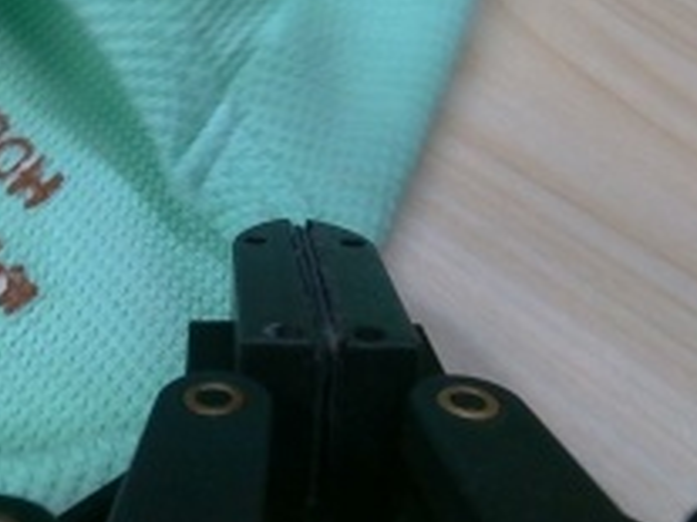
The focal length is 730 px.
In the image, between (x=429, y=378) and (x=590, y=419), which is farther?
(x=590, y=419)

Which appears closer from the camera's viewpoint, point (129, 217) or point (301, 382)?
point (301, 382)

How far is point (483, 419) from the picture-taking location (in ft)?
0.231

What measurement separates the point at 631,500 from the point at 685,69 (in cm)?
8.4

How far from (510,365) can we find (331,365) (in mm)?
59

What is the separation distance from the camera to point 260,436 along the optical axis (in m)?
0.065

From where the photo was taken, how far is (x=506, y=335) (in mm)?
130

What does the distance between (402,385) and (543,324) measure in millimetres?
61

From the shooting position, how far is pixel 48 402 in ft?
0.313

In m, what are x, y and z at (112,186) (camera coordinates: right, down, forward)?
(-0.039, -0.012, 0.115)

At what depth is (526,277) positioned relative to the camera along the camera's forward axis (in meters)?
0.134

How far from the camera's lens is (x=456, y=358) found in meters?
0.128

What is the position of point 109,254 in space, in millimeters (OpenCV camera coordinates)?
(-37, -1, 108)

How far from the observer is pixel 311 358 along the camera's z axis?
7.6 cm

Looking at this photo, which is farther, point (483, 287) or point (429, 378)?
point (483, 287)

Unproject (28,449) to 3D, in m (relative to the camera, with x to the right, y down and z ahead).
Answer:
(-0.042, 0.025, 0.092)

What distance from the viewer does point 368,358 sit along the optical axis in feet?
0.247

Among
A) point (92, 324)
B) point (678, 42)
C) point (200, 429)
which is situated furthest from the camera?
point (678, 42)

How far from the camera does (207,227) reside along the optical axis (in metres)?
0.112

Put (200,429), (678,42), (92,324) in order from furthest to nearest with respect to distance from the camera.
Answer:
(678,42) → (92,324) → (200,429)

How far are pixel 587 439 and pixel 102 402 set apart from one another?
77 mm

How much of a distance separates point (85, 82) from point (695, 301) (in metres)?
0.112

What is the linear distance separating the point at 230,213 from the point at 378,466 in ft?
0.165
